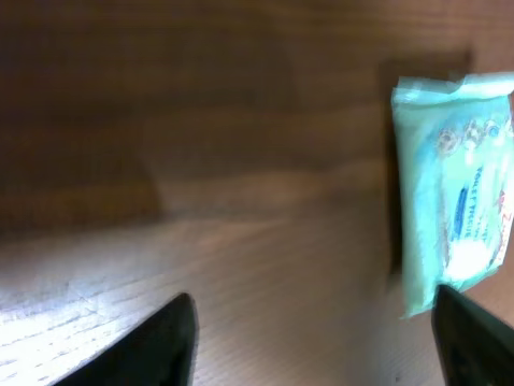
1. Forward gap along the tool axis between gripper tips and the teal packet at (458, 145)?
~4.3 in
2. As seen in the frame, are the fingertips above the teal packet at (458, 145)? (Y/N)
N
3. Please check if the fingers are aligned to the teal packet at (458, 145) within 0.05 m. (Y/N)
N
